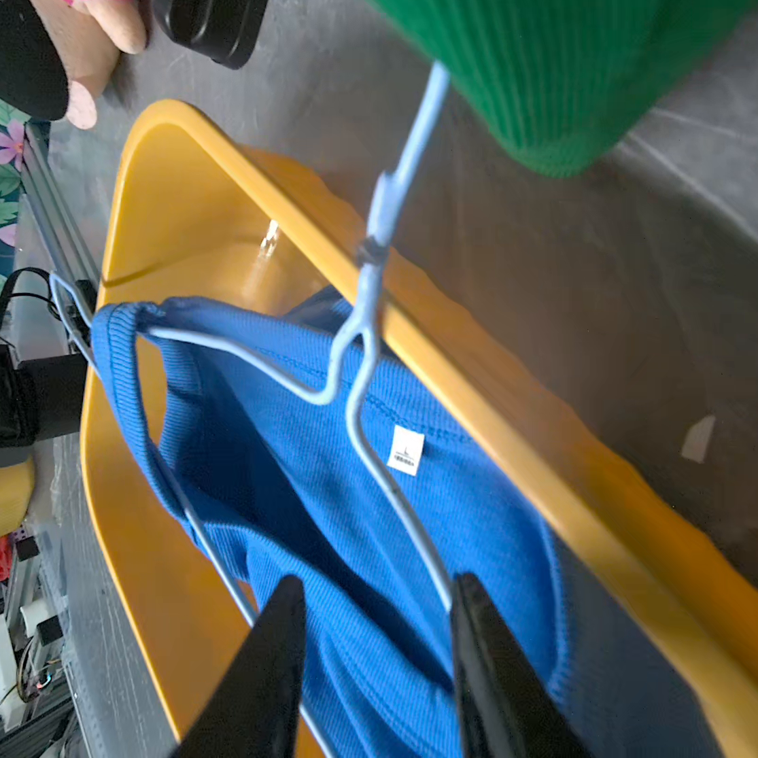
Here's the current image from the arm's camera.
In this wrist-cam shot, is the yellow tray seen at column 204, row 192 on the left or the right side of the fingers?
A: right
B: left
B
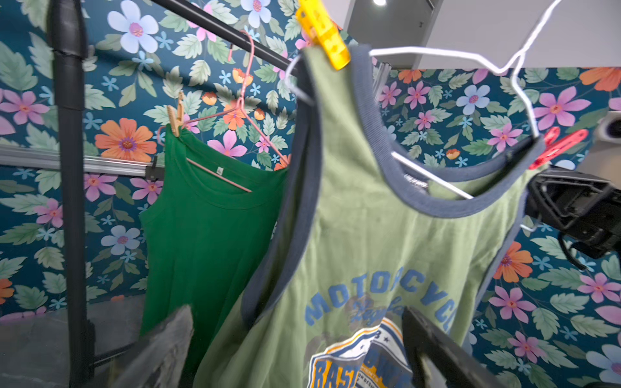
In this wrist-cam shot, is the red clothespin seen at column 555, row 148 on the left or the right side of the fingers?
A: right
B: left
A
